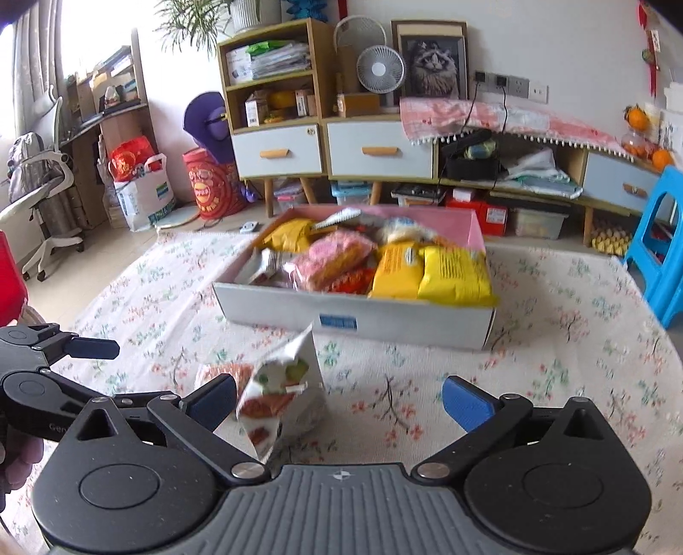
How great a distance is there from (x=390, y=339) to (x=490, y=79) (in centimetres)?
120.4

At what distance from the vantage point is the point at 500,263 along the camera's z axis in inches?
13.93

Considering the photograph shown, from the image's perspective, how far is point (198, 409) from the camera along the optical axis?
0.10m

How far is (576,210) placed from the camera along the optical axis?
1.05 m

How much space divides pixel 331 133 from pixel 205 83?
2.756 feet

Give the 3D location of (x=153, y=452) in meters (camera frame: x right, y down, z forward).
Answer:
(-0.041, 0.033, 0.055)

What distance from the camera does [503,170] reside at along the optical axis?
921 millimetres

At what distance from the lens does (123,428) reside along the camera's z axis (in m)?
0.06

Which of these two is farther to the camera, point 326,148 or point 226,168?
point 226,168

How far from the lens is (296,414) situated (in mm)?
182

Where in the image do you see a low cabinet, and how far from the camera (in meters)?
(376, 149), 0.982 meters

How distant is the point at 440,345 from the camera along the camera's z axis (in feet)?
0.84

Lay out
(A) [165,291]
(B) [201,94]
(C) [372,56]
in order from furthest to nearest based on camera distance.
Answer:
(B) [201,94], (C) [372,56], (A) [165,291]

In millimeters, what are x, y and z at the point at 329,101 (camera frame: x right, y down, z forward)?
(-48, -724, 985)

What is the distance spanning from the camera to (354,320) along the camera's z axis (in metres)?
0.26

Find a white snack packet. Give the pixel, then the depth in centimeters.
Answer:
(283,390), 17.8 centimeters

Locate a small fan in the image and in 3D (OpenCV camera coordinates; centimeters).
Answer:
[380, 68], at (13.2, -82.5, 89.5)

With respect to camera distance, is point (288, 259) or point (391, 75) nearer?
point (288, 259)

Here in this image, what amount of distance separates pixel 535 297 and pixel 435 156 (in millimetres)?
813

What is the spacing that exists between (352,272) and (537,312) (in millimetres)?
195
